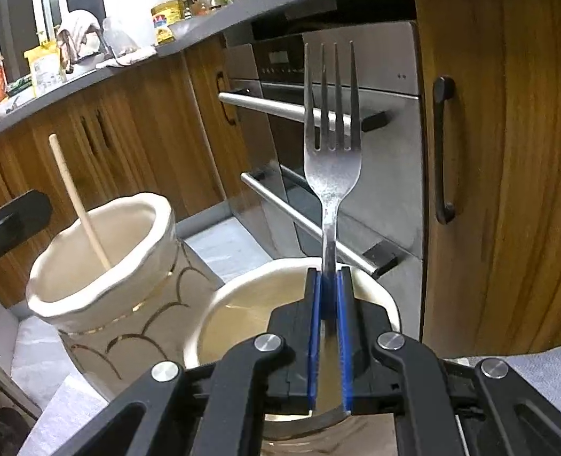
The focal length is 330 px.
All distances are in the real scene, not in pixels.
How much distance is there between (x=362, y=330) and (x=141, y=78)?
1.215 m

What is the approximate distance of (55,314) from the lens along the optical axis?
0.315 ft

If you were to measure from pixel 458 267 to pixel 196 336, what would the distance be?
1.041 ft

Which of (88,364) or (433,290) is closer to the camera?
(88,364)

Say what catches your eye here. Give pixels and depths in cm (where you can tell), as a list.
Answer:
- chopstick (79,205): 15.3 cm
- steel fork (334,153)
- grey cloth (542,377): 15.0 cm
- shorter cream jar (244,313): 13.8 cm

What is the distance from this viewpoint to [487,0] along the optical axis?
16.2 centimetres

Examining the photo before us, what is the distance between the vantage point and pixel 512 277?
0.264m

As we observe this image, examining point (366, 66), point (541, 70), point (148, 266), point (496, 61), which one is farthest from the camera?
point (366, 66)

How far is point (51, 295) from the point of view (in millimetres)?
129

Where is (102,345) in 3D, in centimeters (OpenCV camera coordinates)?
(-7.0, 4.6, 10.8)

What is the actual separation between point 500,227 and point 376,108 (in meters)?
0.187

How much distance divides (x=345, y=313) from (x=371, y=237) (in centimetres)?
40.9

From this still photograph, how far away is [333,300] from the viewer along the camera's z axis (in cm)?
11.5

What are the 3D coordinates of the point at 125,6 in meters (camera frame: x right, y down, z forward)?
(-0.829, -1.066, 1.241)

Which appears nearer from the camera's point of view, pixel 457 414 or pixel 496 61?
pixel 457 414

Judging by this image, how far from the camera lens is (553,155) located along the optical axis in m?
0.177

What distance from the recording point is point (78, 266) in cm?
15.0

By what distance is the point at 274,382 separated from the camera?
73 millimetres
